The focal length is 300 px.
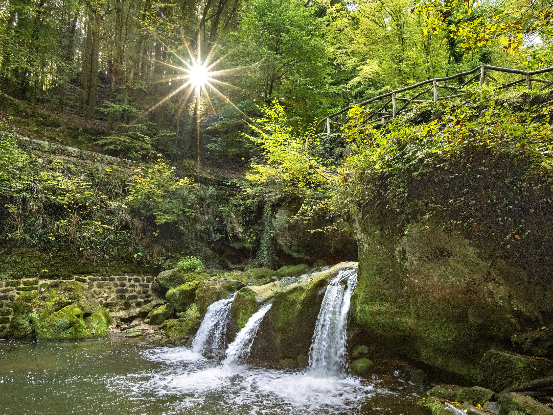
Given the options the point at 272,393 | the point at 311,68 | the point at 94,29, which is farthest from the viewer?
the point at 94,29

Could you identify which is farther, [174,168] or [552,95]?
[174,168]

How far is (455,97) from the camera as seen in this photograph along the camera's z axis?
7080 mm

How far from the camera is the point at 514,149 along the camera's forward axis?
12.0ft

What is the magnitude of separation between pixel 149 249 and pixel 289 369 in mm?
7486

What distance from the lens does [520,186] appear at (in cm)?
369

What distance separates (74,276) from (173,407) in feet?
23.9

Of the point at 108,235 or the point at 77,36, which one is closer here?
the point at 108,235

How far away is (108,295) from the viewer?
9862 mm

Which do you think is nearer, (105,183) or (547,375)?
(547,375)

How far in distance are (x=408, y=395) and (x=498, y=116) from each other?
433 centimetres

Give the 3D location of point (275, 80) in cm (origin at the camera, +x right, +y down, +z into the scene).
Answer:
(-3, -565, 1337)

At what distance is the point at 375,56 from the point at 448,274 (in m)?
11.2

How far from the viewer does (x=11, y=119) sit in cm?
1301

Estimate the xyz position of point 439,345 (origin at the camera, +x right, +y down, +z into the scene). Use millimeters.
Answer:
(2336, 1973, 4220)

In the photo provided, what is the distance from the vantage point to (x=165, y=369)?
5.59 metres

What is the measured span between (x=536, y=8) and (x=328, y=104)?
9.78 meters

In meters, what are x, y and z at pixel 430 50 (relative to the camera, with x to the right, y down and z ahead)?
(6.39, -6.48, 12.22)

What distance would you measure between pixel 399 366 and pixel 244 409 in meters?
2.72

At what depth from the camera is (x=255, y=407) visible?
3974mm

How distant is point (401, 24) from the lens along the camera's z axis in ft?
40.7

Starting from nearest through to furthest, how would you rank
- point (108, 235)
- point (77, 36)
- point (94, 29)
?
point (108, 235)
point (94, 29)
point (77, 36)

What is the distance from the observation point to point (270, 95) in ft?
43.5
